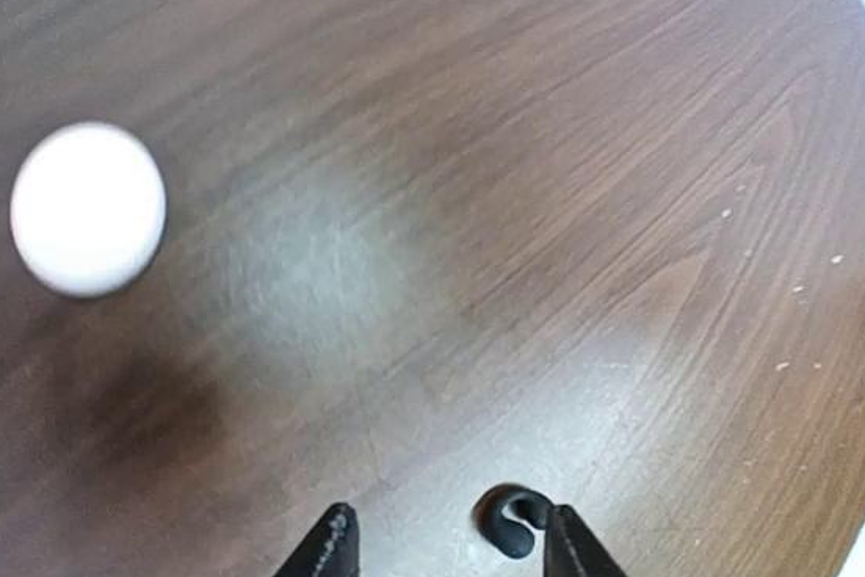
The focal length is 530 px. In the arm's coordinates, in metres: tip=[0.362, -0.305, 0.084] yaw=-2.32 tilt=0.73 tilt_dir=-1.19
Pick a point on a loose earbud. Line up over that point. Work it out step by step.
Loose earbud: pixel (511, 522)
Going straight down, the gripper lands at: (371, 467)
Gap right in the picture: about 0.050 m
Gap up in the picture: about -0.023 m
Picture right, in the arm's axes = (cos(yaw), sin(yaw)) = (cos(-2.32), sin(-2.32)) = (-0.681, -0.732)
Picture up, in the arm's axes = (-sin(yaw), cos(yaw)) = (0.732, -0.681)
Move = gap right * picture right + gap up * picture up = 0.050 * (-0.681, -0.732) + (-0.023) * (0.732, -0.681) = (-0.051, -0.021) m
New position = tip + move = (0.362, -0.305) + (-0.051, -0.021) = (0.311, -0.326) m
Distance to move = sqrt((-0.051)^2 + (-0.021)^2) = 0.055 m
Already lined up (within 0.02 m)? 0.055 >= 0.02, so no
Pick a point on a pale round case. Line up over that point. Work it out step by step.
Pale round case: pixel (88, 209)
Going straight down, the gripper lands at: (371, 467)
Gap right in the picture: about -0.089 m
Gap up in the picture: about 0.070 m
Picture right, in the arm's axes = (cos(yaw), sin(yaw)) = (cos(-2.32), sin(-2.32)) = (-0.681, -0.732)
Picture up, in the arm's axes = (-sin(yaw), cos(yaw)) = (0.732, -0.681)
Move = gap right * picture right + gap up * picture up = -0.089 * (-0.681, -0.732) + 0.070 * (0.732, -0.681) = (0.112, 0.017) m
New position = tip + move = (0.362, -0.305) + (0.112, 0.017) = (0.474, -0.288) m
Distance to move = sqrt(0.112^2 + 0.017^2) = 0.113 m
Already lined up (within 0.02 m)? 0.113 >= 0.02, so no
